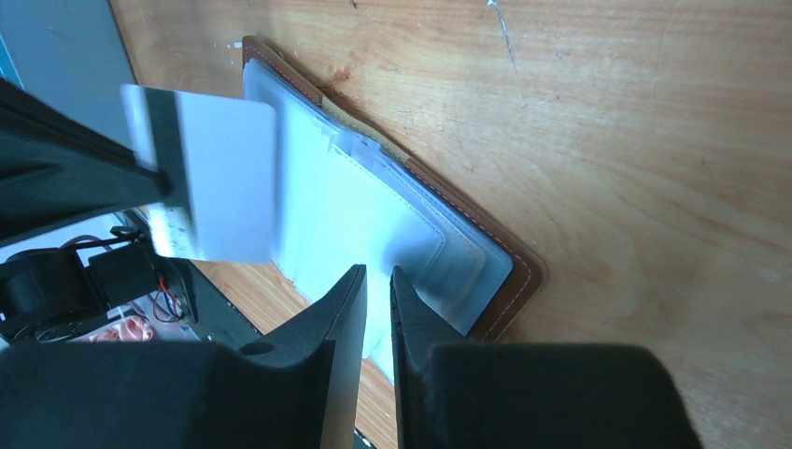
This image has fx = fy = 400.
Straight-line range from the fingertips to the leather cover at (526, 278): 5.6 centimeters.
